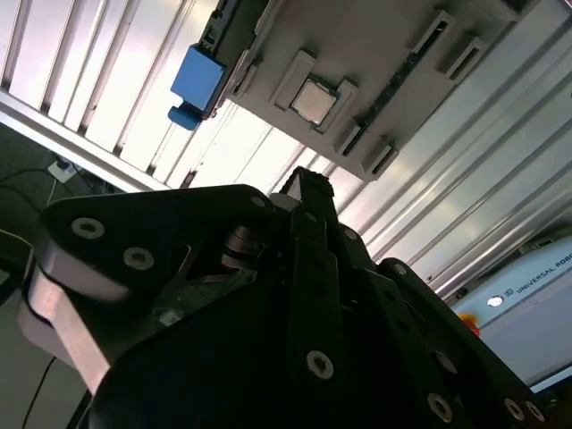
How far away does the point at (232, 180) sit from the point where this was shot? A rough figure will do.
Around 0.40 metres.
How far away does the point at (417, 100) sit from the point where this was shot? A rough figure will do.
Around 0.33 metres.
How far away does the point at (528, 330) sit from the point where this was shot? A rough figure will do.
Around 0.44 metres.
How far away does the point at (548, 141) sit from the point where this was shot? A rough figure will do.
Around 0.35 metres.
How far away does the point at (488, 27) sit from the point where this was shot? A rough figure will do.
Around 0.30 metres.
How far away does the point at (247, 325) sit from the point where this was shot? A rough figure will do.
Around 0.07 metres.
